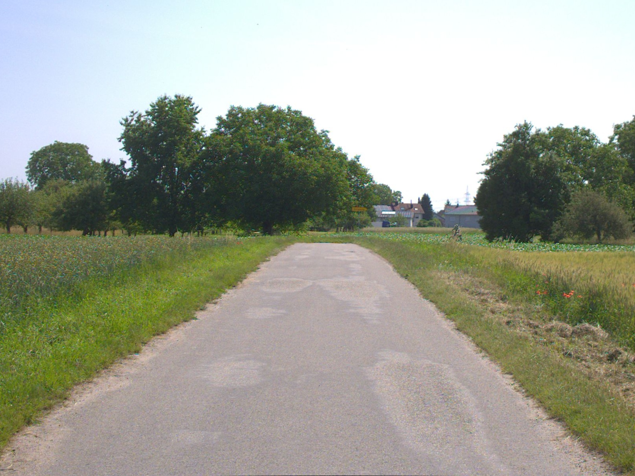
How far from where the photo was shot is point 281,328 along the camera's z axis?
17810mm

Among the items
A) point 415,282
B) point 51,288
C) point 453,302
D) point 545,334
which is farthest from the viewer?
point 415,282

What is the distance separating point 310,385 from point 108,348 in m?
2.93

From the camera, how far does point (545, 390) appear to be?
38.0ft

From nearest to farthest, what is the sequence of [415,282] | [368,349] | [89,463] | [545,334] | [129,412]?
[89,463], [129,412], [368,349], [545,334], [415,282]

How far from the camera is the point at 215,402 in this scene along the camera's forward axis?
11042 mm

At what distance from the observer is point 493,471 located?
27.5ft

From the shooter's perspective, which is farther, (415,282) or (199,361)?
(415,282)

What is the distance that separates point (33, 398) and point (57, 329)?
529 centimetres

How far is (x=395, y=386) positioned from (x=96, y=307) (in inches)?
302

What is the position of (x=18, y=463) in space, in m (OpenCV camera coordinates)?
(-1.88, 1.40, 8.55)

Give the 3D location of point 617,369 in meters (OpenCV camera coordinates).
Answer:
(2.99, 1.30, 13.55)

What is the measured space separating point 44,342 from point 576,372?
235 inches

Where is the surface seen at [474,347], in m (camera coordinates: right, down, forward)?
(1.85, 1.28, 15.98)

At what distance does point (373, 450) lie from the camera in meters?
8.93

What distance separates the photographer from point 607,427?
9.46 meters

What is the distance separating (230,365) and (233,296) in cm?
1073

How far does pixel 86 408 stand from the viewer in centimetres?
1086

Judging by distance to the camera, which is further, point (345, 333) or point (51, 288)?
point (51, 288)

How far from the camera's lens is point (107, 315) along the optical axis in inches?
723

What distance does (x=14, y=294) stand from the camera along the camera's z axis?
17.7m

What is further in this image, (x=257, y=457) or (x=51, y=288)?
(x=51, y=288)

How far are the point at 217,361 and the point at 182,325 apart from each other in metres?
3.62
